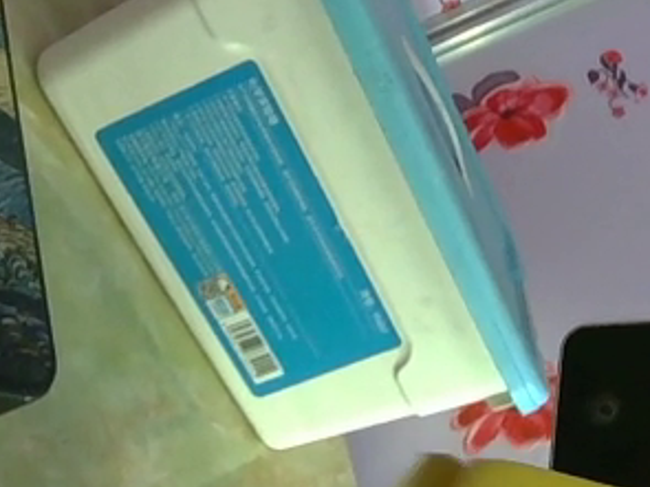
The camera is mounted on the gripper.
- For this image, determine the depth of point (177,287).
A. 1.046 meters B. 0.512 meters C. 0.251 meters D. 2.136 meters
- B
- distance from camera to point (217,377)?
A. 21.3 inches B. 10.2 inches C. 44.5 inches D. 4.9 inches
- A
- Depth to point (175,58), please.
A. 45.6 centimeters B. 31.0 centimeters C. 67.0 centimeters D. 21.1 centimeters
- A
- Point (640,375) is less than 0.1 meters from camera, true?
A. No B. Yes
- A
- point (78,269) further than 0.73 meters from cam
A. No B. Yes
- A
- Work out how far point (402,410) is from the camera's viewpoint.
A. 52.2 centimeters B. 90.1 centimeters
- A
